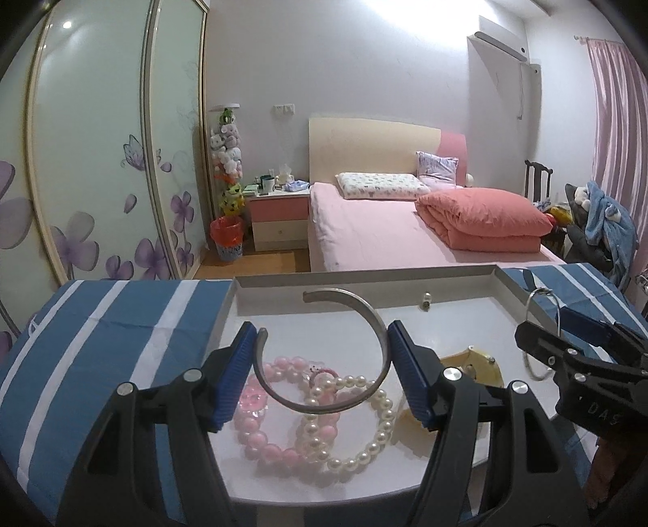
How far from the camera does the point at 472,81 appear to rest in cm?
161.8

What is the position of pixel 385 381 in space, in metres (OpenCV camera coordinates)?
(0.050, 0.094, 0.181)

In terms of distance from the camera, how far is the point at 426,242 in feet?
3.69

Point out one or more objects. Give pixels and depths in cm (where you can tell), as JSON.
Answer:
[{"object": "pearl bracelet", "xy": [376, 437]}, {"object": "white tray", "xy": [283, 285], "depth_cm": 25.5}, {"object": "open silver cuff", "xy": [378, 320]}, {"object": "blue striped cloth", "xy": [101, 324]}, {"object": "pink bead bracelet", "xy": [259, 442]}]

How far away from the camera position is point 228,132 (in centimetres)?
158.5

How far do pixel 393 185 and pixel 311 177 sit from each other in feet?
2.24

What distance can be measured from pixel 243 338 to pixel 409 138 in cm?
221.4

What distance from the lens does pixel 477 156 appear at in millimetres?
2002

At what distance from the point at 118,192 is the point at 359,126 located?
1765 millimetres

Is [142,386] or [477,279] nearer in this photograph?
[142,386]

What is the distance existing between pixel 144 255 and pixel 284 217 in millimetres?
1041

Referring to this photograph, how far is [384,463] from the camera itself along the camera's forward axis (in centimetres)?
11.7

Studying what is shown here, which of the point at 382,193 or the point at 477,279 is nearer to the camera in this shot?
the point at 477,279

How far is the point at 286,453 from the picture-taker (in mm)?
120

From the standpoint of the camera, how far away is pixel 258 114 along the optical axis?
171.8 centimetres

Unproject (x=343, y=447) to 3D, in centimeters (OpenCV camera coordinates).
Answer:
(1.3, 11.9, 12.9)

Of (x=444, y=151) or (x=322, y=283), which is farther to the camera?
(x=444, y=151)

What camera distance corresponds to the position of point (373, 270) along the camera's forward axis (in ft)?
0.87
